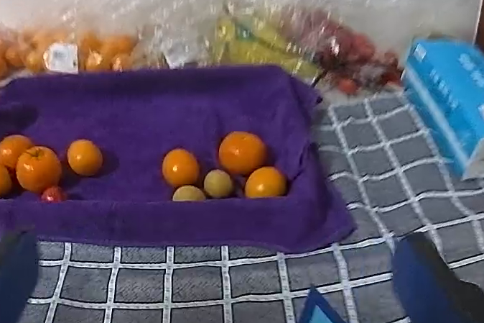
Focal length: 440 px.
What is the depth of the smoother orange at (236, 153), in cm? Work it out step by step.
Physical size ≈ 4.3 cm
Edges: (217, 153), (267, 153)
Size in pixels = 267 - 217 = 50 px
Distance from the camera = focal length · physical size / size in pixels = 440 · 4.3 / 50 = 37.8 cm
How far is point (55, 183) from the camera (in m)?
0.38
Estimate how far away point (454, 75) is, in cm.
39.2
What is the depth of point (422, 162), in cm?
37.8
